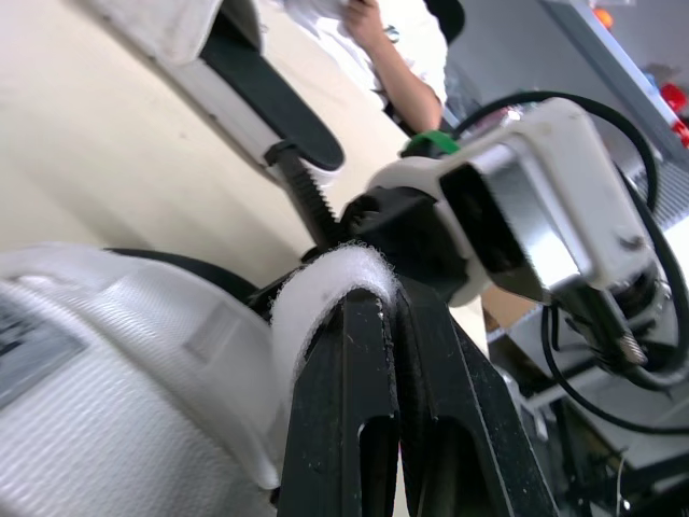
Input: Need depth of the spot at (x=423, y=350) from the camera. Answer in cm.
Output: 6.5cm.
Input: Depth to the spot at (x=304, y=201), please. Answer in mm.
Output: It's 163mm away.
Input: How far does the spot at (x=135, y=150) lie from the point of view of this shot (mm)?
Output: Its depth is about 207mm.
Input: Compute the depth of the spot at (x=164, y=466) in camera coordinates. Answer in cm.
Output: Around 8.3cm.
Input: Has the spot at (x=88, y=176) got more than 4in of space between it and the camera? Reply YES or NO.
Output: YES
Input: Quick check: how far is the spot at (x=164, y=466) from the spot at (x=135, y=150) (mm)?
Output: 170mm or so.
